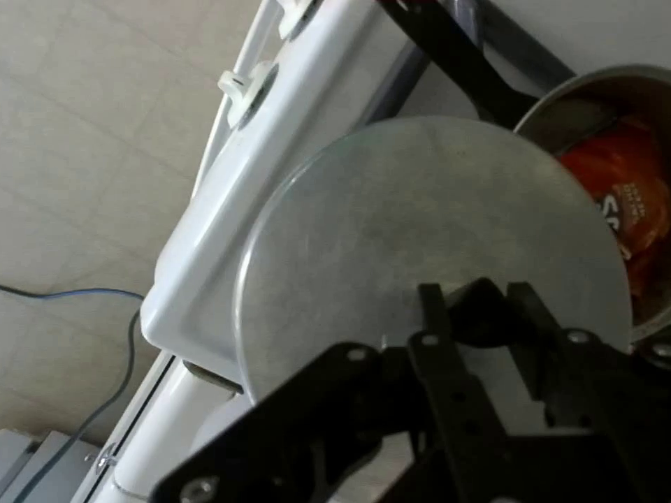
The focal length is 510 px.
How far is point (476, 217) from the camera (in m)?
0.189
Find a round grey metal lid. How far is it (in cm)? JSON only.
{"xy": [430, 201], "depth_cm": 18.7}
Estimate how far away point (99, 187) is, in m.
1.172
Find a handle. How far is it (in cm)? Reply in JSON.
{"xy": [427, 26], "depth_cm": 24.9}
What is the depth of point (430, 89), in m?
0.345
